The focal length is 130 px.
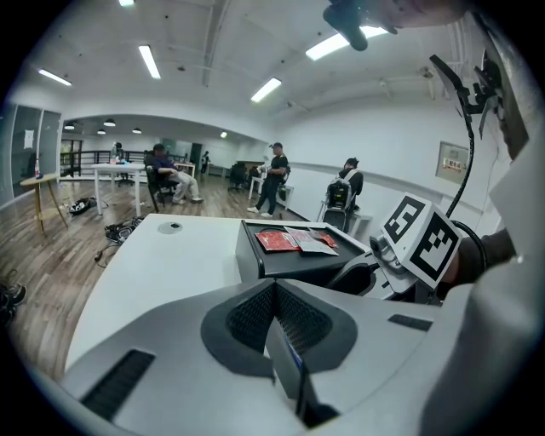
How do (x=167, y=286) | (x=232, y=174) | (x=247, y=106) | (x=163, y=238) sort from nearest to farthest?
(x=167, y=286) < (x=163, y=238) < (x=247, y=106) < (x=232, y=174)

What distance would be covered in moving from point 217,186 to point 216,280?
4.742m

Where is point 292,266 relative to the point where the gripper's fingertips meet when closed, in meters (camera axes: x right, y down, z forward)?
(0.018, 0.014, 0.057)

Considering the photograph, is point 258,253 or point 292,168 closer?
point 258,253

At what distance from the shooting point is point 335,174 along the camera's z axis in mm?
2464

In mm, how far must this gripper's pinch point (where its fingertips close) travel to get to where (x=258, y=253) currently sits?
55

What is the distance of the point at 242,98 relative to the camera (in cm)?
304.5

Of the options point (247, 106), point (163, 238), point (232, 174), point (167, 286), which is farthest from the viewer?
point (232, 174)

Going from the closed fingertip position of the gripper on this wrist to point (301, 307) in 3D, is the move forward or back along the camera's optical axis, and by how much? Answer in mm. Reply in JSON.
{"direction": "back", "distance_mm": 42}

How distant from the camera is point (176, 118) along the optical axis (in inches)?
100.90

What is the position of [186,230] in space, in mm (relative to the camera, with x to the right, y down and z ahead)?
(-229, 37, 301)

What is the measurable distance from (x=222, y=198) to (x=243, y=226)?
3.371m

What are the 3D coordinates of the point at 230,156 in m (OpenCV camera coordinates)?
(-1.716, -2.403, 4.743)

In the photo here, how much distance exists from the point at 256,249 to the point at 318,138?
3.392m

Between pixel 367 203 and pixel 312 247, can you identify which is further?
pixel 367 203

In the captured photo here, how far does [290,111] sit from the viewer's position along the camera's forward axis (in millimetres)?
3280

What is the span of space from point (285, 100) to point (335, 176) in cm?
251.4

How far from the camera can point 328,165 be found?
2.569m

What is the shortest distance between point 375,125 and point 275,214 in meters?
2.793

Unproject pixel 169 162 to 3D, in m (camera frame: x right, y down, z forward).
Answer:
(-2.066, -1.082, 2.058)

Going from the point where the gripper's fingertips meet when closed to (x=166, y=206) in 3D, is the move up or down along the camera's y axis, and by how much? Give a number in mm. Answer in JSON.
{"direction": "up", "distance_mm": 232}

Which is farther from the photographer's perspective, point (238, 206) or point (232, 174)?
point (232, 174)

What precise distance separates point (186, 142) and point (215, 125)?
1424mm

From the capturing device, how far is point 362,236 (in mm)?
1999

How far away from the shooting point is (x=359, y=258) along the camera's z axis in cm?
17.8

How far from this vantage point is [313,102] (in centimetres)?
252.8

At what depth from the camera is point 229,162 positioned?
4830mm
